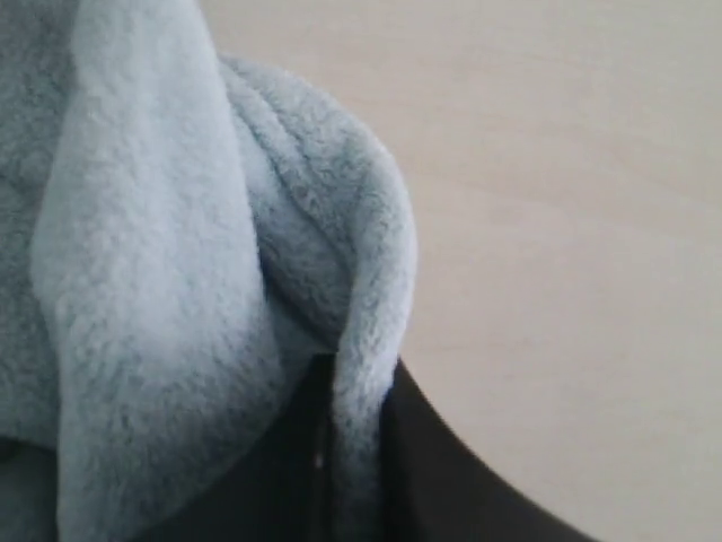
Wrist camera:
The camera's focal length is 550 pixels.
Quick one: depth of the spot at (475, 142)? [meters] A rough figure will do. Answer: Roughly 0.14 m.
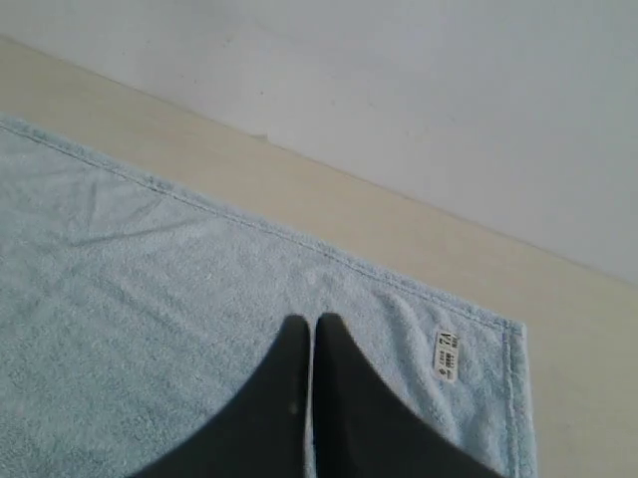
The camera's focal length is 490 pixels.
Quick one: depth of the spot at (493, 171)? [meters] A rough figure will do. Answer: Roughly 0.63 m.
